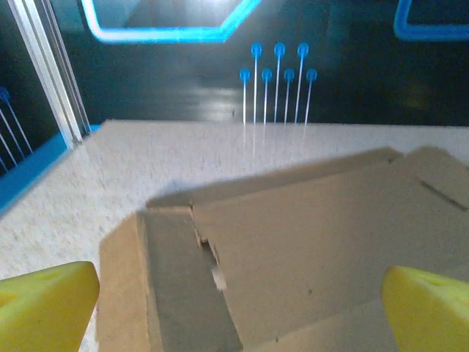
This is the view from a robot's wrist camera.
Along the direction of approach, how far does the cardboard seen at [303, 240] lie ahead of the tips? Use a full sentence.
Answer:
Measured along the approach axis, the fingertips are short of the cardboard seen at [303, 240] by 0.152 meters.
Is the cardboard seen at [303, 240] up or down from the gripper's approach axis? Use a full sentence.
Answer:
For pointing at the cardboard seen at [303, 240], the required vertical shift in the gripper frame is down.
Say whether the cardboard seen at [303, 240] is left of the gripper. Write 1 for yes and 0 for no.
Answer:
0
